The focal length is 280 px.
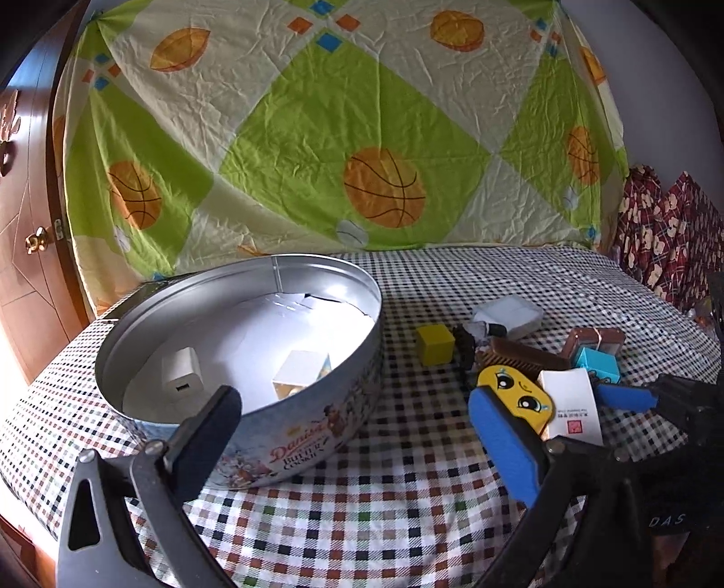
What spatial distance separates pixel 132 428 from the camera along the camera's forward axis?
10.6 centimetres

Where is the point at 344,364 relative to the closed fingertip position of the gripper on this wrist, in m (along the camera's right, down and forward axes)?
(-0.005, -0.006, 0.012)

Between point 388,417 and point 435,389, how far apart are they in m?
0.048

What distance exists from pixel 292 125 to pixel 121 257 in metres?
0.478

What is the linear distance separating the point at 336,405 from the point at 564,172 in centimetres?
71.9

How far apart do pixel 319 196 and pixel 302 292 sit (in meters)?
0.223

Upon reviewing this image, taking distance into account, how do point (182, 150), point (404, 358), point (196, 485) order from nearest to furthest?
point (196, 485)
point (404, 358)
point (182, 150)

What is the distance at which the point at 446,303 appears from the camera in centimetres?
34.3

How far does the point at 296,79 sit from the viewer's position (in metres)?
0.355

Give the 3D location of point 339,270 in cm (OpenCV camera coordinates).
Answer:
(-1.6, -4.2, 29.6)

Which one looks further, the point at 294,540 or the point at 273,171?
the point at 273,171

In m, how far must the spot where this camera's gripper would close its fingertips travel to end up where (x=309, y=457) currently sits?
0.063

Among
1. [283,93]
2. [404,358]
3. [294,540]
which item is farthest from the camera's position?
[283,93]

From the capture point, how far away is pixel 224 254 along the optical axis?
51.2cm

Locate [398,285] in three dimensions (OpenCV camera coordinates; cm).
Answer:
(6.6, -3.5, 40.1)

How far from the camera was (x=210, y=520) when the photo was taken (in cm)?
11.1

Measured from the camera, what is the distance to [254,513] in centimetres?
12.1

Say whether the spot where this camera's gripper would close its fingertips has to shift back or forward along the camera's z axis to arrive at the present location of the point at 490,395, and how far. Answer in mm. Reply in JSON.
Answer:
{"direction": "back", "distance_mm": 35}

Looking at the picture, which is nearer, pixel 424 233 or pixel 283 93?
pixel 283 93

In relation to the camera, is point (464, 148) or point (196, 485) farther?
point (464, 148)

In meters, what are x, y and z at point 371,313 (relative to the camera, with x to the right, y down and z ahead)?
(0.017, 0.004, 0.265)

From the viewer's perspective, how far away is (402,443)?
16.6 cm

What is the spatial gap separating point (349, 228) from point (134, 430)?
485 mm

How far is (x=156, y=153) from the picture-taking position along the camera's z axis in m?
0.378

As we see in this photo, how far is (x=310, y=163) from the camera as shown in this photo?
0.438m

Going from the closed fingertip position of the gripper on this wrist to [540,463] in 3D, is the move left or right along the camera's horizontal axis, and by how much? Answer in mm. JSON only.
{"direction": "right", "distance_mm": 53}

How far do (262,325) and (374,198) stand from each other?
0.319 meters
